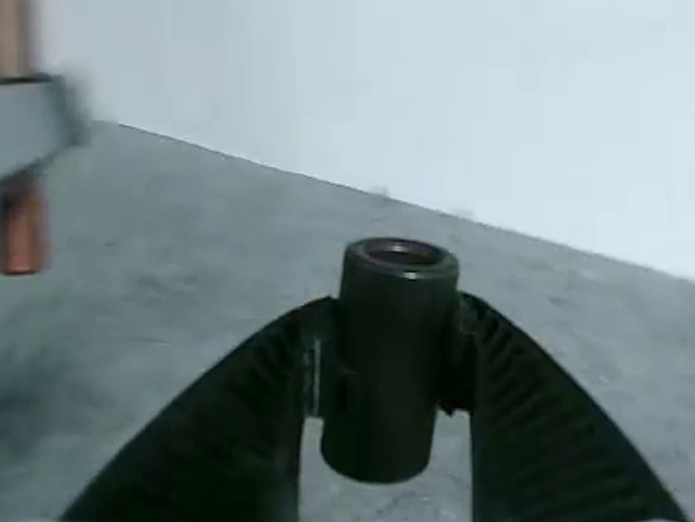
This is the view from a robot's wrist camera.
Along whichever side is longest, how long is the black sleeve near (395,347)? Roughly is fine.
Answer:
Roughly 4 centimeters.
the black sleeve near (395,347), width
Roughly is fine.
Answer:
About 2 centimeters.
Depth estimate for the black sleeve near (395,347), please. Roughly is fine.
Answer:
The black sleeve near (395,347) sits about 11 centimeters away.
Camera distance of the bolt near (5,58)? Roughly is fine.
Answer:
About 14 centimeters from the camera.
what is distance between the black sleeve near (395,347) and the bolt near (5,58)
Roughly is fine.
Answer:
Estimated: 9 centimeters.
